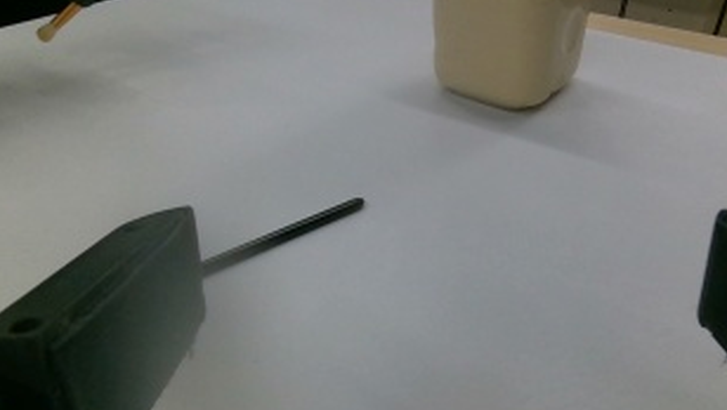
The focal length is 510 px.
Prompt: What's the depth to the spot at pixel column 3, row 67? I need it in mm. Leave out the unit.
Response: 440

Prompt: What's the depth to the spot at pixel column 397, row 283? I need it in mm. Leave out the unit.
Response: 219

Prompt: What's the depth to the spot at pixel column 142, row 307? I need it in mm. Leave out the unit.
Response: 72

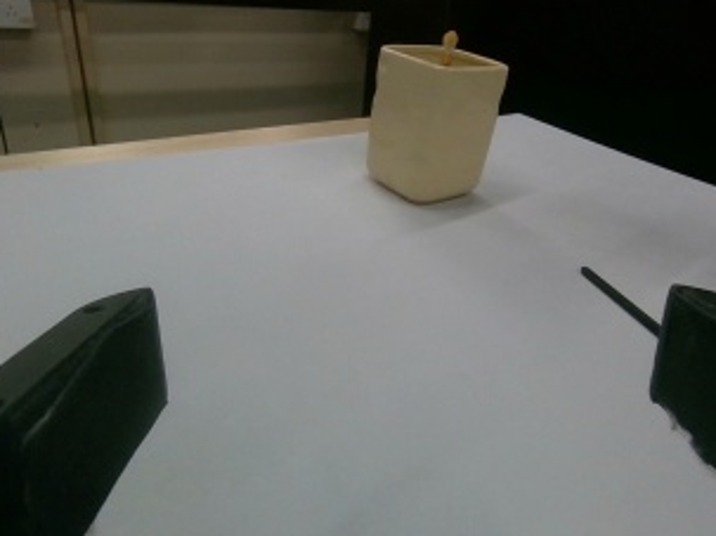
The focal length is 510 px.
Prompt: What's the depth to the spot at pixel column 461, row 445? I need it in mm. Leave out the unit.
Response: 218

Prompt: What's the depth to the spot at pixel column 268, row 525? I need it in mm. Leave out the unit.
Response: 178

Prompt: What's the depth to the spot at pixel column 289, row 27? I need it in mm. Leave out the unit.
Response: 1619

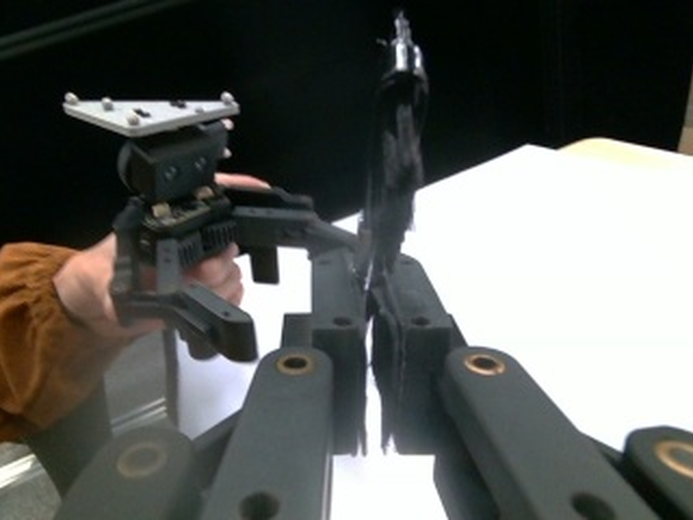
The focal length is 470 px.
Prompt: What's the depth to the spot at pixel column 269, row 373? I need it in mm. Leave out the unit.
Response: 67

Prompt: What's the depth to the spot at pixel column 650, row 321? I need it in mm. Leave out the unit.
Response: 325

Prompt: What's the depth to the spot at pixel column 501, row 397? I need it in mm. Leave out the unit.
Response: 63

